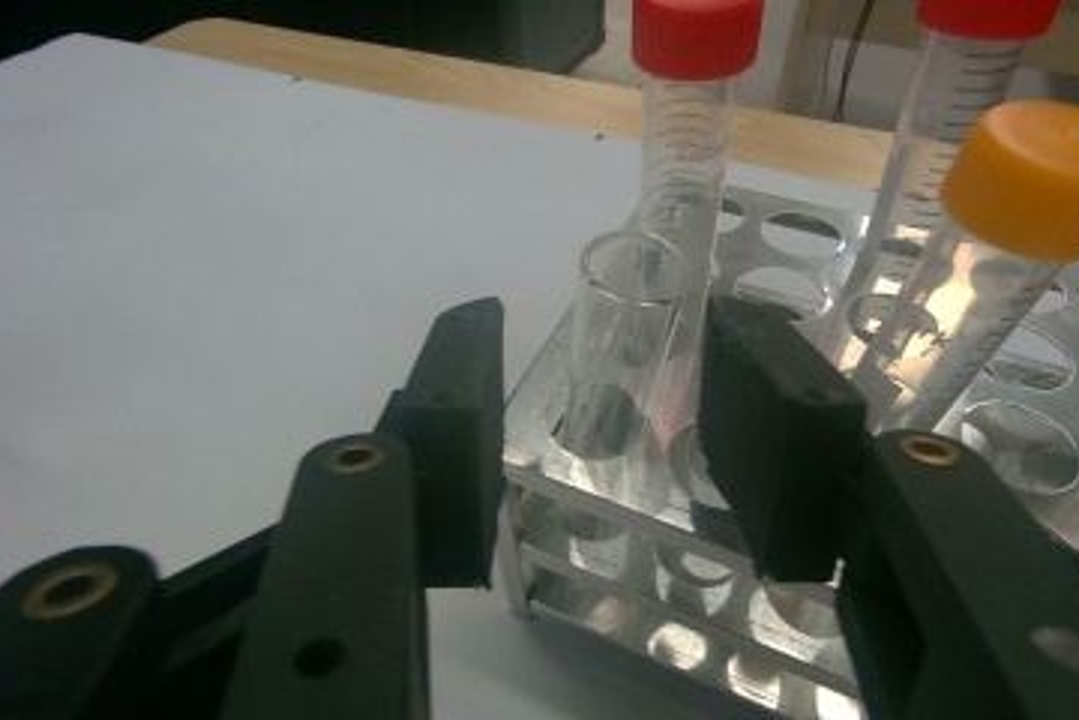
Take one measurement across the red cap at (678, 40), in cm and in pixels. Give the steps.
True span: about 2.0 cm
Endpoints: (633, 40), (756, 40)
Apparent span = 756 - 633 = 123 px
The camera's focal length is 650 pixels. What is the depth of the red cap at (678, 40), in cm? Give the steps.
Depth = focal length * true span / apparent span = 650 * 2.0 / 123 = 10.6 cm
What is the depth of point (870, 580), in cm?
7.3
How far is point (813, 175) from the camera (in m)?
0.346
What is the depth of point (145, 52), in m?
0.431
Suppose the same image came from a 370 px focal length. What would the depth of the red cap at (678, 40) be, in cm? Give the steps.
Depth = focal length * true span / apparent span = 370 * 2.0 / 123 = 6.0 cm
